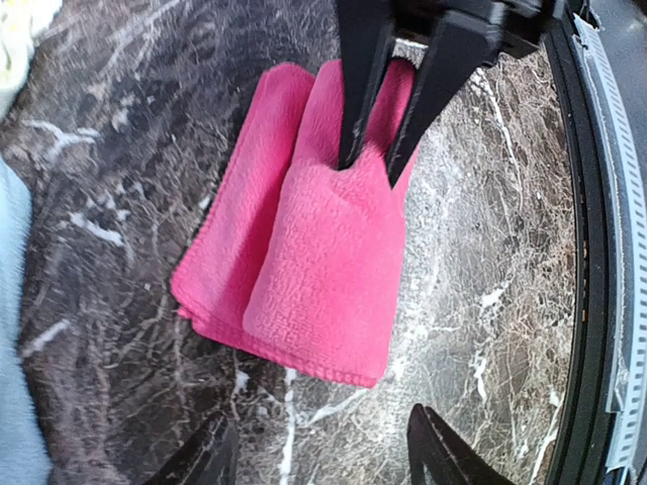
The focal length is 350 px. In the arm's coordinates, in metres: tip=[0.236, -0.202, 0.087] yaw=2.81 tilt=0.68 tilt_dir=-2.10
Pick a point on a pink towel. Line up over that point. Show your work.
Pink towel: at (319, 315)
Going straight down, the gripper lands at: (298, 387)
Error right in the image: about 0.002 m
Error up in the image: about 0.034 m
Image right, in the arm's axes = (cos(yaw), sin(yaw)) = (cos(2.81), sin(2.81)) = (-0.946, 0.326)
Image up, in the arm's axes = (-sin(yaw), cos(yaw)) = (-0.326, -0.946)
Move = error right * image right + error up * image up = 0.002 * (-0.946, 0.326) + 0.034 * (-0.326, -0.946) = (-0.013, -0.032) m
New position = tip + move = (0.236, -0.202) + (-0.013, -0.032) = (0.223, -0.234) m
Length of the move = sqrt((-0.013)^2 + (-0.032)^2) = 0.035 m
Lined up before moving (within 0.02 m)? 0.035 >= 0.02, so no
